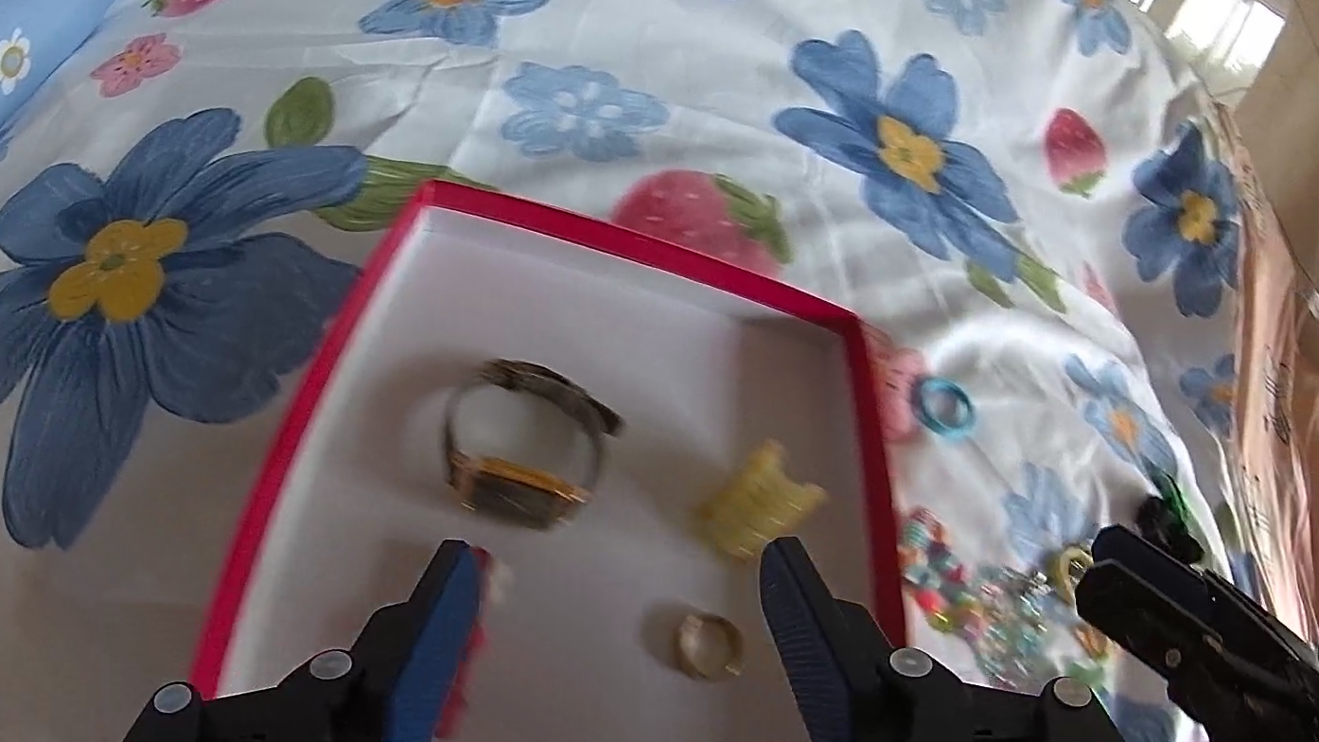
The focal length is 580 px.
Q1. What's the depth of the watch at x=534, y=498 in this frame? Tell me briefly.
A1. The camera is separated from the watch at x=534, y=498 by 7.0 inches.

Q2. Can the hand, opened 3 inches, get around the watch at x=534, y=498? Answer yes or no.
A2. Yes

